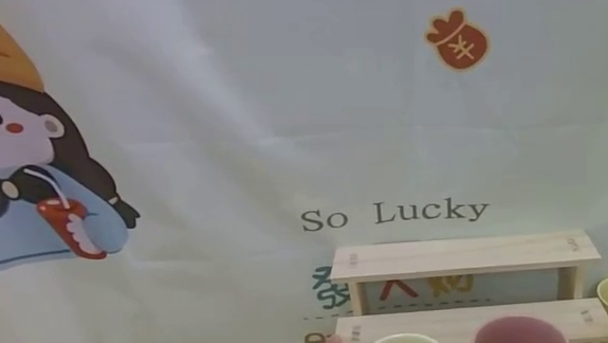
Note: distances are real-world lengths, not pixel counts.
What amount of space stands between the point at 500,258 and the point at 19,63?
1.694ft

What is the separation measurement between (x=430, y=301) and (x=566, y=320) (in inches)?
6.90

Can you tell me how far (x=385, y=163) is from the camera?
58.7 cm

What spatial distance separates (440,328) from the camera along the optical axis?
61.4 cm

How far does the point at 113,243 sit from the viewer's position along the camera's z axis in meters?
0.663

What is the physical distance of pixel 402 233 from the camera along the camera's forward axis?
2.044ft

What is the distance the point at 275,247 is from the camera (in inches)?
25.52

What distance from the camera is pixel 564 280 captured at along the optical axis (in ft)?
2.078

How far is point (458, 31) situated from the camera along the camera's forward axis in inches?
19.75

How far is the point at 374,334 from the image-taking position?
583 millimetres

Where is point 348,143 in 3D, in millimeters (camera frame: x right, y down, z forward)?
(46, -33, 577)

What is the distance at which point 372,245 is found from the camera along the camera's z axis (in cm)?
63.6

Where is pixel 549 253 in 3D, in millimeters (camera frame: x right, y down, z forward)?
(270, 102, 565)

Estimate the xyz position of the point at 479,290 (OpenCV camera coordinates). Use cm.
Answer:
(21.7, 16.7, 65.3)
